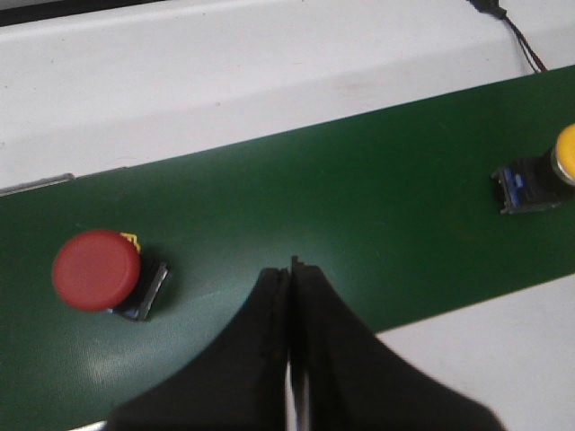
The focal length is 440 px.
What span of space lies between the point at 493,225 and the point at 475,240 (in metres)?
0.017

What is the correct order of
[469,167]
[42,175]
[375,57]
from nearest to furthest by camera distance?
[469,167]
[42,175]
[375,57]

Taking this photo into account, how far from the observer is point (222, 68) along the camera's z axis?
0.395m

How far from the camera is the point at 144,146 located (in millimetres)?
367

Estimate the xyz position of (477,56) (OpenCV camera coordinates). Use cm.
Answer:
(17.8, -13.1, 41.7)

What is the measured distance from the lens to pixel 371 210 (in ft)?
0.967

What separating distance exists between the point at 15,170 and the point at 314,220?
24.5cm

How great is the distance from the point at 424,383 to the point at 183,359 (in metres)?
0.222

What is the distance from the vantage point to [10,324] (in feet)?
0.850

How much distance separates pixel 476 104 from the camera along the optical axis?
0.322 m

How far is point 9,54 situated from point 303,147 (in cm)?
27.8

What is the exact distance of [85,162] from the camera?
0.359 metres

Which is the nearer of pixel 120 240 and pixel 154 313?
pixel 120 240

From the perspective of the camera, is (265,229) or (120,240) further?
(265,229)

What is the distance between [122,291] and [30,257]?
0.323 feet

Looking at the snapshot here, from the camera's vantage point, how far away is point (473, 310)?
13.71 inches

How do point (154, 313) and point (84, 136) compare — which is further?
point (84, 136)

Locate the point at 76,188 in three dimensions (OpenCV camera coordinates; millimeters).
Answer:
(-136, -5, 284)

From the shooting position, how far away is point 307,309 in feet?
0.312

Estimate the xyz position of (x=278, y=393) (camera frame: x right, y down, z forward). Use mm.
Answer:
(-2, 34, 76)

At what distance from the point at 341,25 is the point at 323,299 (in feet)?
1.217

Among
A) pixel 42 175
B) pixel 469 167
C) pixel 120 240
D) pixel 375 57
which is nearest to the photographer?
pixel 120 240

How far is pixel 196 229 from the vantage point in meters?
0.283
